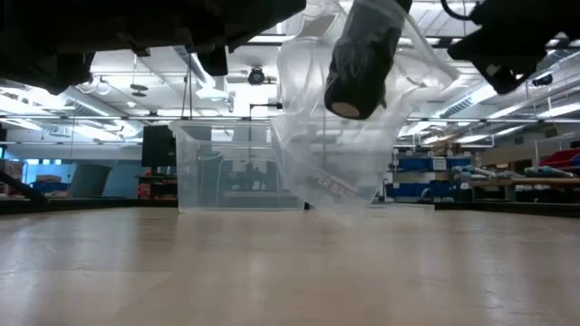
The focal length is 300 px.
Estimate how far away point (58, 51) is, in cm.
22.4
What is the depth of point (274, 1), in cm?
23.8
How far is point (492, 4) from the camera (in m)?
0.193
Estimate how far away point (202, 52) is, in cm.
29.4
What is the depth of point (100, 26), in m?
0.212
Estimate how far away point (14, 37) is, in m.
0.199
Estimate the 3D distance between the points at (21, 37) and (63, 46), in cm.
2.4
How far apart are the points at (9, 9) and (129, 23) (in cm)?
10.8
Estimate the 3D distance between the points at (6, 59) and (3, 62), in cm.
0.4
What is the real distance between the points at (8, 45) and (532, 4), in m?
0.344
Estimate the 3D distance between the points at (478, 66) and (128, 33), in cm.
32.3
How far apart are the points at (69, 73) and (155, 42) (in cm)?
9.7
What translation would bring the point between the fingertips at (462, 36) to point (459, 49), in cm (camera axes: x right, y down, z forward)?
0.6, 0.4, 1.5
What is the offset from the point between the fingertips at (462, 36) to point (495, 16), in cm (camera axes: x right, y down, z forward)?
0.8, -0.3, -2.2
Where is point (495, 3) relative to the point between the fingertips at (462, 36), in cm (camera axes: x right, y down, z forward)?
0.9, -1.3, -2.1
